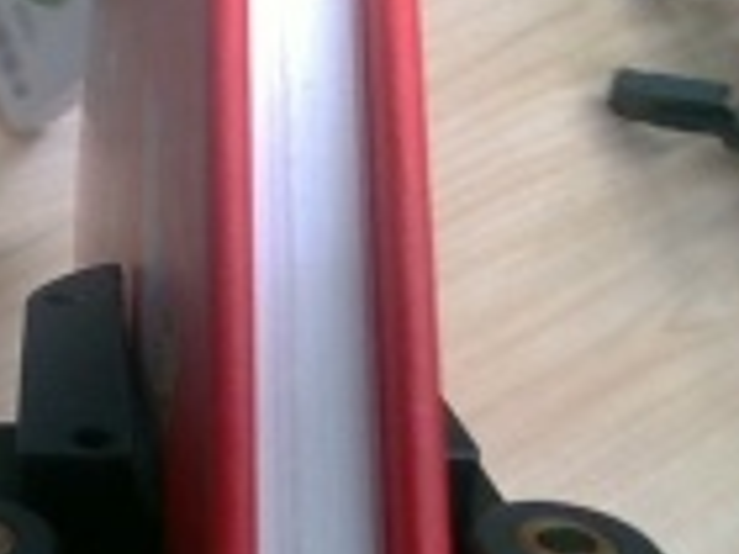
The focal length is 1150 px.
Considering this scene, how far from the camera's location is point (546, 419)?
446 mm

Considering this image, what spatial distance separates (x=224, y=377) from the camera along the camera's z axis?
0.066m

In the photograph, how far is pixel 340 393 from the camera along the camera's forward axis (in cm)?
6.9

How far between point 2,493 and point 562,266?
1.274 feet

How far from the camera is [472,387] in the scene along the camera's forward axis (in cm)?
42.9

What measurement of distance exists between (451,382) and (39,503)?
0.347 m

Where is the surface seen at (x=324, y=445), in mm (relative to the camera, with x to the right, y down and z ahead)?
(-3, 10, 67)

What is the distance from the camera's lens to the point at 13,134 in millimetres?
340

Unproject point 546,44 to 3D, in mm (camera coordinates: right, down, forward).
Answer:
(62, -87, 468)

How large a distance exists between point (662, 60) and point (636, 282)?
0.300 feet

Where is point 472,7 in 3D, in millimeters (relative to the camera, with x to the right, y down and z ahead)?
(34, -98, 450)

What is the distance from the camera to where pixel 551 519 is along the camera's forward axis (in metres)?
0.083

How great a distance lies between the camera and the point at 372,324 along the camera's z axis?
7.0cm

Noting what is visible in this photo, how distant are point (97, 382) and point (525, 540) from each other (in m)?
0.036

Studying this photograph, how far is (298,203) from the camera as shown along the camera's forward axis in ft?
0.232

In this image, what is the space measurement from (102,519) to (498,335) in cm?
36.3

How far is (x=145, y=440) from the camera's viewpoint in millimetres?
88
